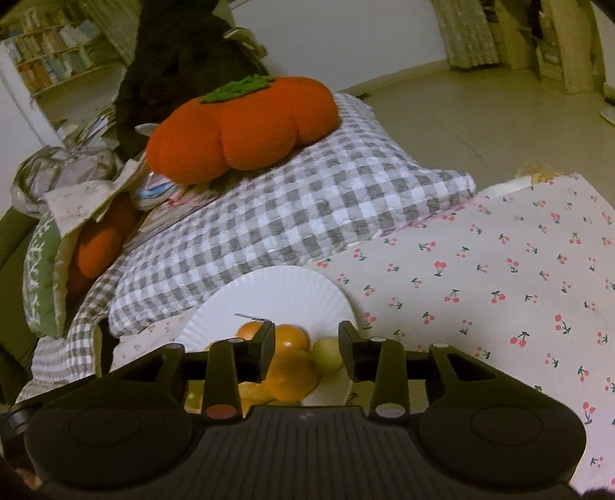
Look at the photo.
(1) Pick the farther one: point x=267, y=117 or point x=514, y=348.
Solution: point x=267, y=117
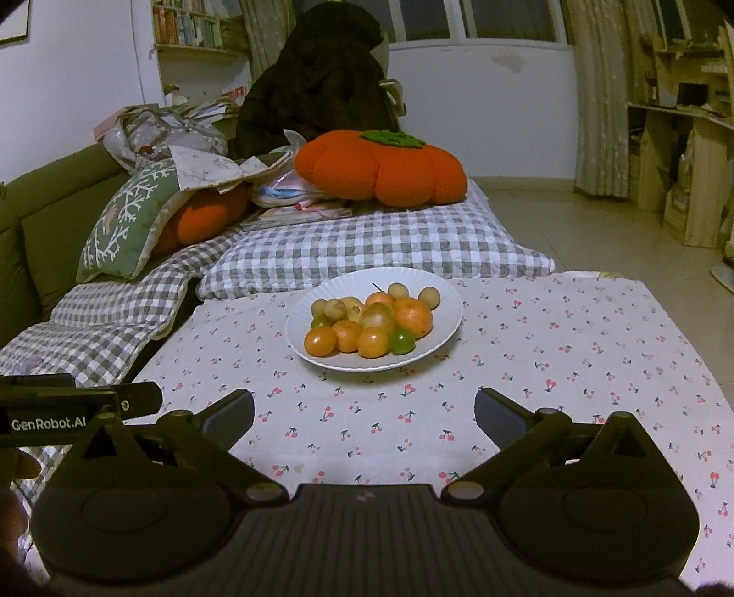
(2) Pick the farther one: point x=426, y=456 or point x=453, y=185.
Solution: point x=453, y=185
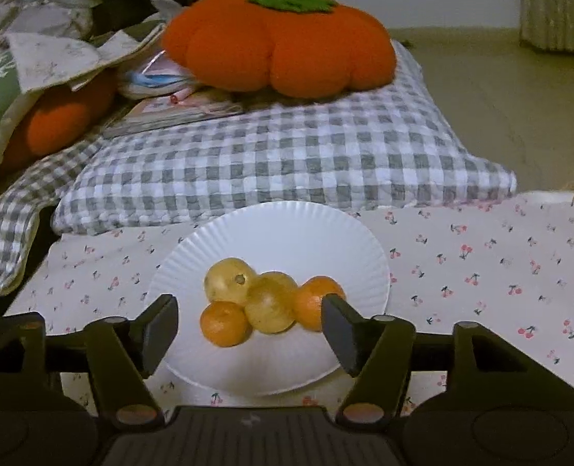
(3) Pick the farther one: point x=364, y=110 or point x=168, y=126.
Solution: point x=168, y=126
